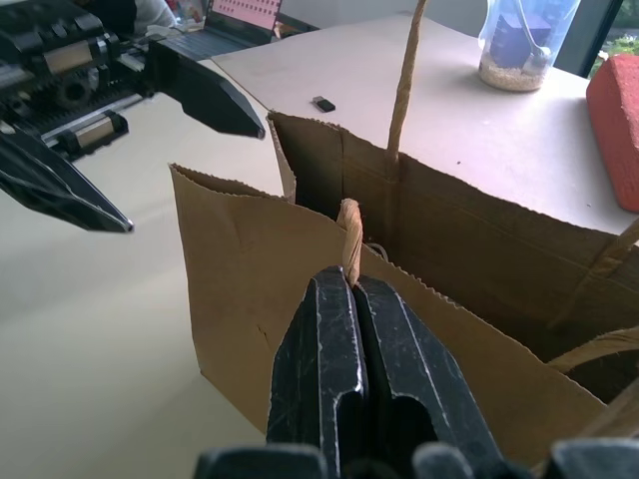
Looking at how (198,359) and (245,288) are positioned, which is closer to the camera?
(245,288)

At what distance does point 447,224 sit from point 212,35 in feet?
3.276

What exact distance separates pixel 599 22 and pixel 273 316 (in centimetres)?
97.9

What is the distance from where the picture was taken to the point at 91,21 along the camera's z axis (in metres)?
0.173

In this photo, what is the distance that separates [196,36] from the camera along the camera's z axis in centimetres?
94.7

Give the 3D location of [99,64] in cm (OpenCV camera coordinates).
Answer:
(-10.1, -8.2, 18.3)

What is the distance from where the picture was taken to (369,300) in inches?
3.05

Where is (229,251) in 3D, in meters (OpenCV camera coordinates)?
(-0.032, 0.005, 0.149)

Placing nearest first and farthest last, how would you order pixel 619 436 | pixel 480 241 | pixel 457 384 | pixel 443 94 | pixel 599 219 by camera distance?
pixel 457 384 → pixel 619 436 → pixel 480 241 → pixel 599 219 → pixel 443 94

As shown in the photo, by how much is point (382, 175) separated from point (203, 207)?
0.067 meters

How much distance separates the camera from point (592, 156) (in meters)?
0.399

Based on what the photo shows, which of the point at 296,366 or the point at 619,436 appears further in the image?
the point at 619,436

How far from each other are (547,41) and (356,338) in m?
0.558

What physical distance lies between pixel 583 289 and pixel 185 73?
191 millimetres

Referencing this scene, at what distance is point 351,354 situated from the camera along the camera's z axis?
0.063m

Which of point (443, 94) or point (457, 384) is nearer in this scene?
point (457, 384)

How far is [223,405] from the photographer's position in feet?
0.712

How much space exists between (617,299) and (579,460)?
0.274 ft

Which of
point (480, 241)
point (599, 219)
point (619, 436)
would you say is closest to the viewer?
point (619, 436)

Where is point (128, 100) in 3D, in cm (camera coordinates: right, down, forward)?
(-9.4, -7.0, 19.8)

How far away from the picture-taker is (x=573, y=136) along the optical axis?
0.428 metres

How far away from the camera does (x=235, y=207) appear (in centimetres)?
13.6

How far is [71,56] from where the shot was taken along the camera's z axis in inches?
6.65
